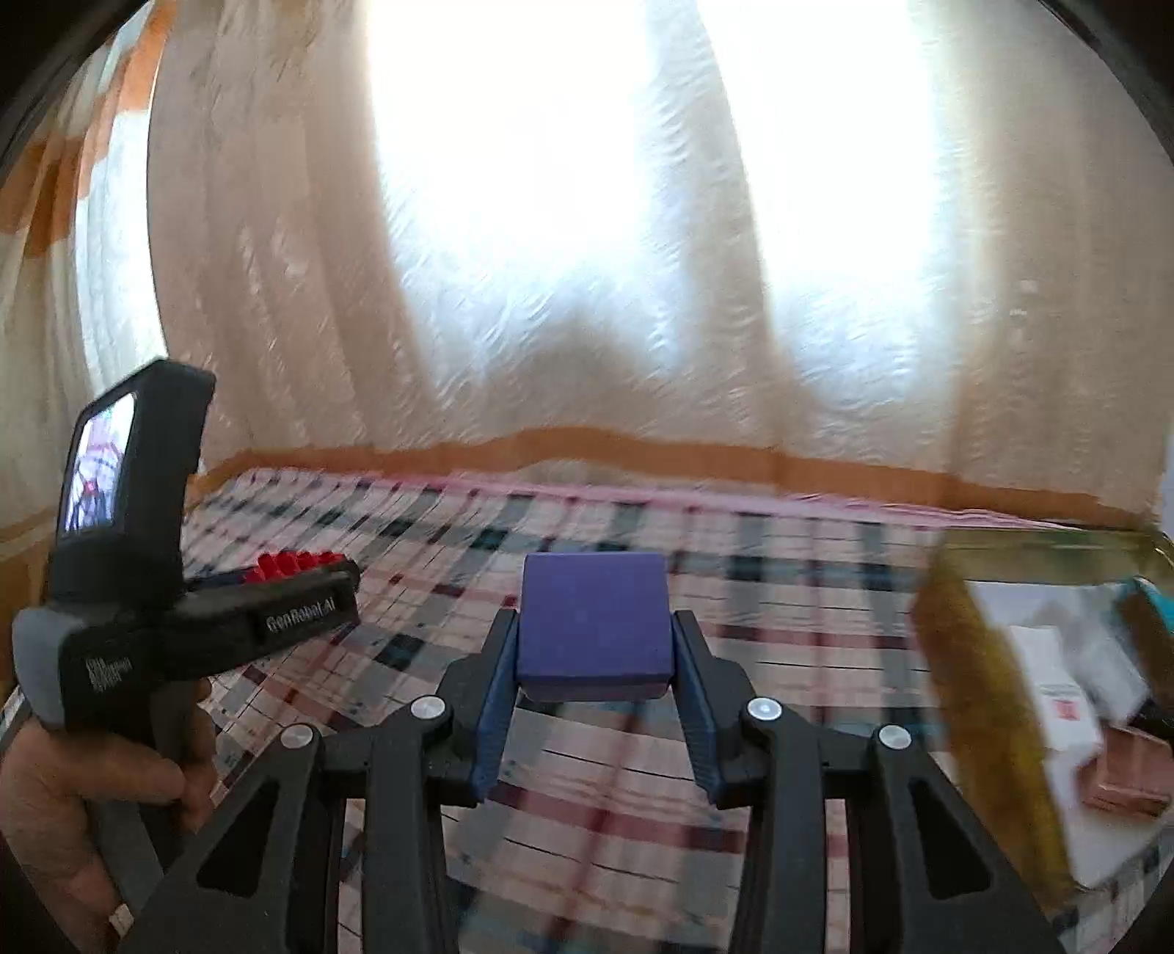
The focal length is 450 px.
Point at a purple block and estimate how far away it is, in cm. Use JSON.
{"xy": [596, 627], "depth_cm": 10.8}
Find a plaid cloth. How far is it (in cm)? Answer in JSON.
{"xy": [596, 846], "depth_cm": 12.5}
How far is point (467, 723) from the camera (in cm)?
7.3
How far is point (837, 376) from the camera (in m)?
0.258
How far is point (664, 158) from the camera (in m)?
0.206
